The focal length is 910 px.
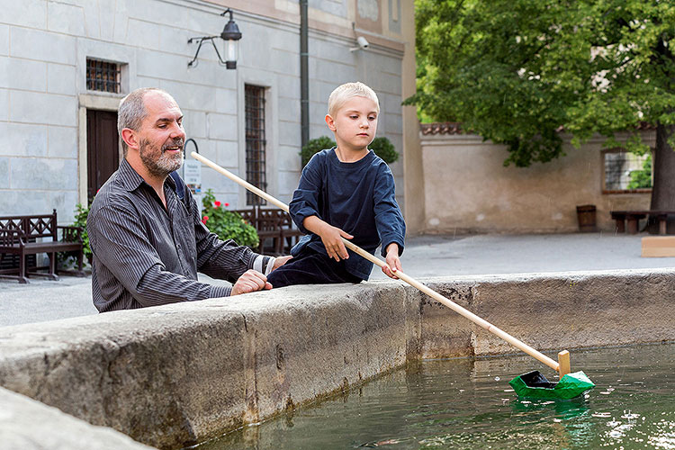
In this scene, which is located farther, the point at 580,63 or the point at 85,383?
the point at 580,63

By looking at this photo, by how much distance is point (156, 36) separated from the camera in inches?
579

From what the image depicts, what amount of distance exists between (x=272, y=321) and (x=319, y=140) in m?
14.1

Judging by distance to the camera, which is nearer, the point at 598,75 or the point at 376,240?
the point at 376,240

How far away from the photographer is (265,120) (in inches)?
685

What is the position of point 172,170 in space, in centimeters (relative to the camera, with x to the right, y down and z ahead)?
(-64, -21, 352)

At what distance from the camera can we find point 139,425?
2.51 metres

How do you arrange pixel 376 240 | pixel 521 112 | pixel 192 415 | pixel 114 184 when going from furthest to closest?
1. pixel 521 112
2. pixel 376 240
3. pixel 114 184
4. pixel 192 415

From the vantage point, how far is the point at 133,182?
11.4ft

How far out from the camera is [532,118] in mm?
20500

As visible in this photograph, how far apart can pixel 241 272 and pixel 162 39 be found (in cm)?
1151

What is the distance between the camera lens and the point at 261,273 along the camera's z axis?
3.93 m

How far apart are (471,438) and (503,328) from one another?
176 cm

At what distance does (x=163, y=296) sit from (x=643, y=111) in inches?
690

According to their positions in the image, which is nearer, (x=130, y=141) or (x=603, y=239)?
(x=130, y=141)

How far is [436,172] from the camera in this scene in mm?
23719

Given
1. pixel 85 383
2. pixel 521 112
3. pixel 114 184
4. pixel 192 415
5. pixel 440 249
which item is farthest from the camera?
pixel 521 112

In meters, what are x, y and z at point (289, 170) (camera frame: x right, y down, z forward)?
(-0.94, -1.06, 17.69)

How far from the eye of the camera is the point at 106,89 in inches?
553

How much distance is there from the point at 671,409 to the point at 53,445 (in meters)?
2.55

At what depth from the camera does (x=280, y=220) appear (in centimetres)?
1502

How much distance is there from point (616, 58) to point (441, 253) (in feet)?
23.5

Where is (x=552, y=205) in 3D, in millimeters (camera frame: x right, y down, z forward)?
(5600, -505, 23719)
